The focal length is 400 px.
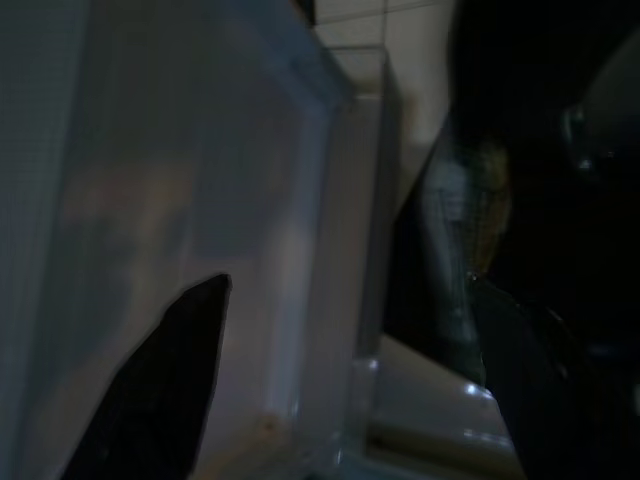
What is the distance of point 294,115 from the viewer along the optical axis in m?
0.444

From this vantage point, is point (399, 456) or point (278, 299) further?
point (399, 456)

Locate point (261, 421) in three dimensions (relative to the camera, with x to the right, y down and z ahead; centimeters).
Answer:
(-6.6, 20.3, 44.1)

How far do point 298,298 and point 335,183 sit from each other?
0.142m

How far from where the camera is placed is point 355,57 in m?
0.429

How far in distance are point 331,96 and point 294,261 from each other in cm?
19.6

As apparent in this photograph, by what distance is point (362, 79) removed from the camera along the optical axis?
0.458m

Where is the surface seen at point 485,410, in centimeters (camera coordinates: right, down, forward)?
(27.4, 28.7, 66.0)

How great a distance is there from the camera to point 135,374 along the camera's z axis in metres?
0.072

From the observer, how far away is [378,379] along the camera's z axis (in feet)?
2.437

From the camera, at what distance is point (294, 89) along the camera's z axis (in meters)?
0.432

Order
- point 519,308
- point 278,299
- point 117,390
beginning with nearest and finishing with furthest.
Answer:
1. point 117,390
2. point 519,308
3. point 278,299

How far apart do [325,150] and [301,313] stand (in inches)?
7.69

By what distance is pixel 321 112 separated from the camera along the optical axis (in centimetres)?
47.9

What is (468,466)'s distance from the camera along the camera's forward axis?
646mm

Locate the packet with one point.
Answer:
(479, 214)

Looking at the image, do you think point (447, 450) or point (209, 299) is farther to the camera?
point (447, 450)

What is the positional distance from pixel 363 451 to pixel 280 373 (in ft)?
1.071
